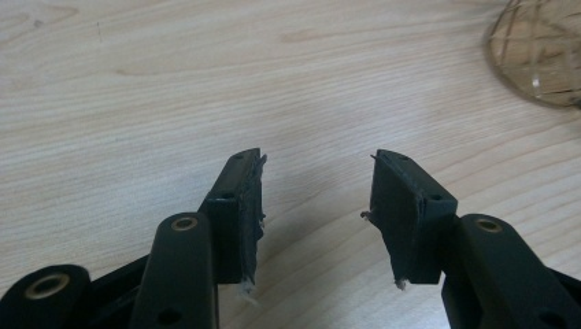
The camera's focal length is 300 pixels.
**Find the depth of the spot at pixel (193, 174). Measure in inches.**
5.4

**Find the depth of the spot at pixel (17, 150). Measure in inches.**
5.4

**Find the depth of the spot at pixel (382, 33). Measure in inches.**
7.0

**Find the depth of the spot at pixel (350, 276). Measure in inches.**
4.9

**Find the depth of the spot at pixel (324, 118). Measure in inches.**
6.0

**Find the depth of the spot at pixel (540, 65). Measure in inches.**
5.9

